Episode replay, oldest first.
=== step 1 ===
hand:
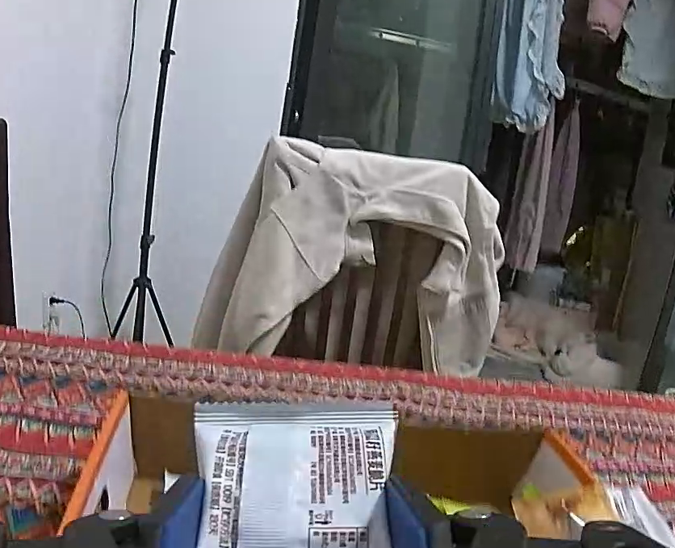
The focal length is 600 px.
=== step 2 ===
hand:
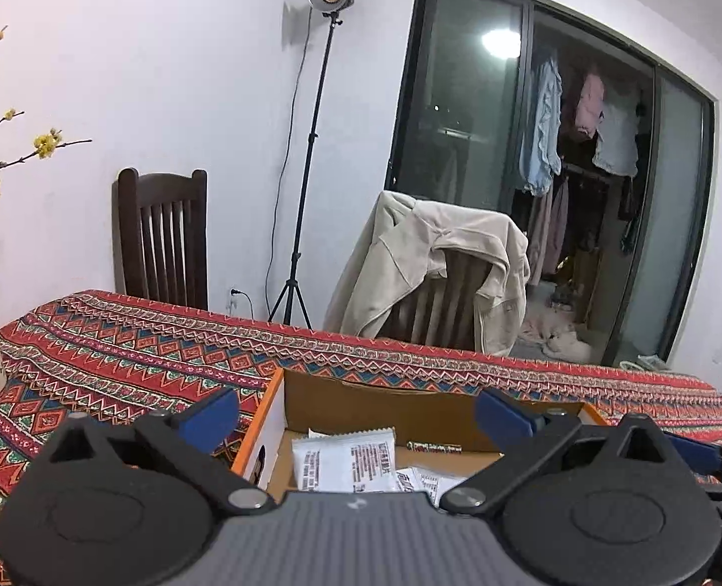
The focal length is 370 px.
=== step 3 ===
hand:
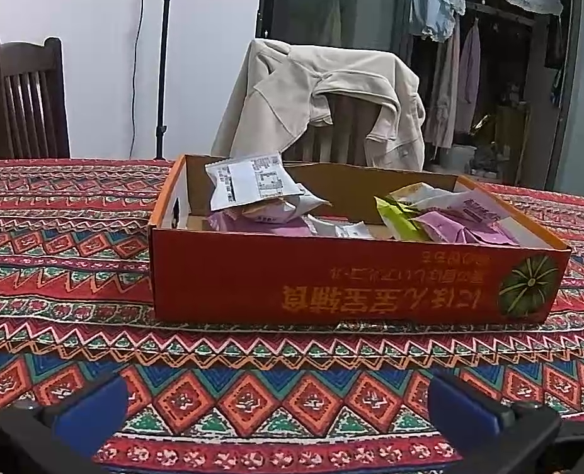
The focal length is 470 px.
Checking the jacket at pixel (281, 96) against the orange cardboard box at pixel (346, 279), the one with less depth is the orange cardboard box.
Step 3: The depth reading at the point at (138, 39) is 166.7cm.
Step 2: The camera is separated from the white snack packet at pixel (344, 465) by 19.3cm.
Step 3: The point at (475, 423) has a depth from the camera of 10.2cm.
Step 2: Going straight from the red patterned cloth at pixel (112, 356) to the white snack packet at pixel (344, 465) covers 37.0cm.
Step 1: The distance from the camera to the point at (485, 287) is 123.1cm.
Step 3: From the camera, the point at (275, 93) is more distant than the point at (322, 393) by 97.0cm.
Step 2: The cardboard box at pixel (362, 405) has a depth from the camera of 33.7cm.
